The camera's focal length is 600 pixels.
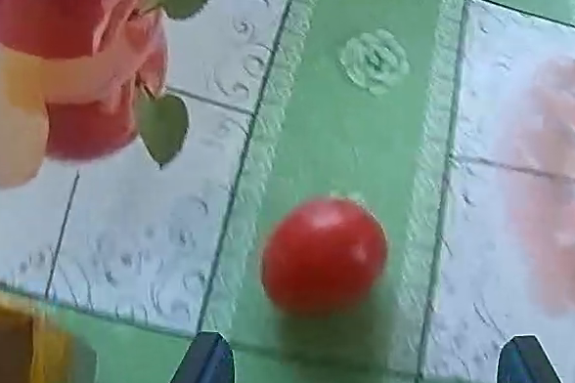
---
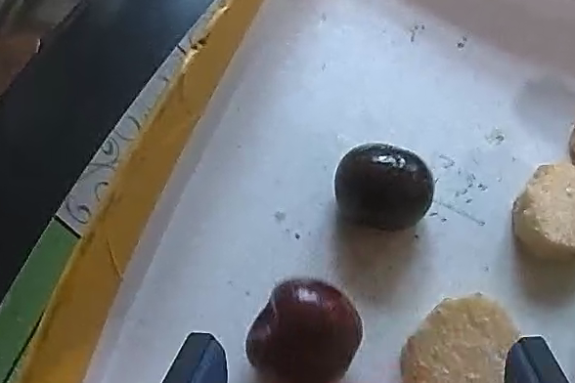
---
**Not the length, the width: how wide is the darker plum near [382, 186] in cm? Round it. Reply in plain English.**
The width across the darker plum near [382, 186] works out to 3 centimetres.

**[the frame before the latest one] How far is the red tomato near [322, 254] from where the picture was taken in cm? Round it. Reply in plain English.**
Judging by eye, the red tomato near [322, 254] is 14 centimetres from the camera.

